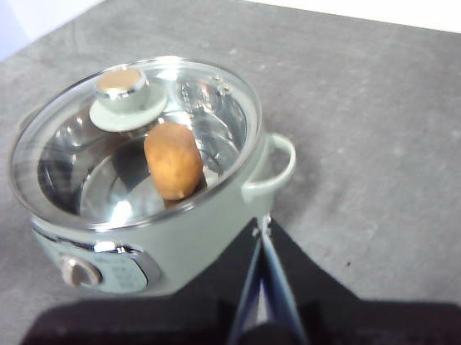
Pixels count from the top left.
| the knob near [79, 272] width estimate | 0.029 meters |
| deeper object, the potato vs the pot | the potato |
| the knob near [79, 272] vs the lid farther | the lid |
| the lid overall length | 0.235 meters |
